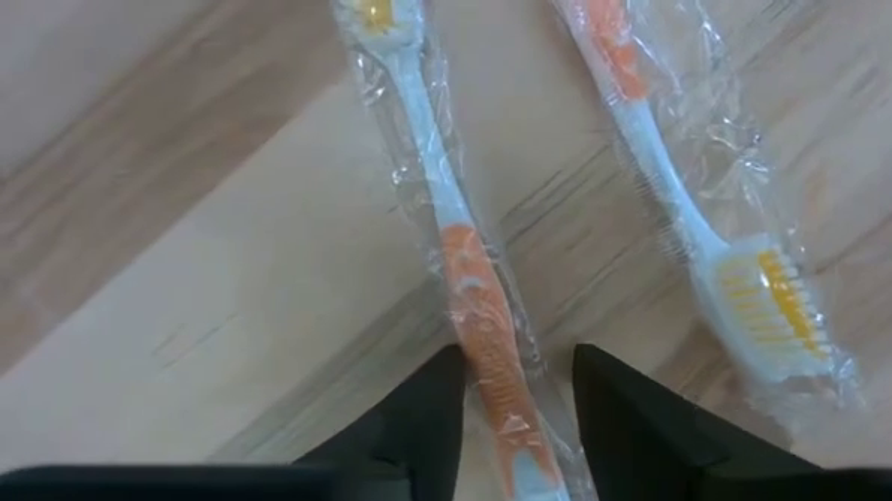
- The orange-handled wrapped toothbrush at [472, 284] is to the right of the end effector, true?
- no
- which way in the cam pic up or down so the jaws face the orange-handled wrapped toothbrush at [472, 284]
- up
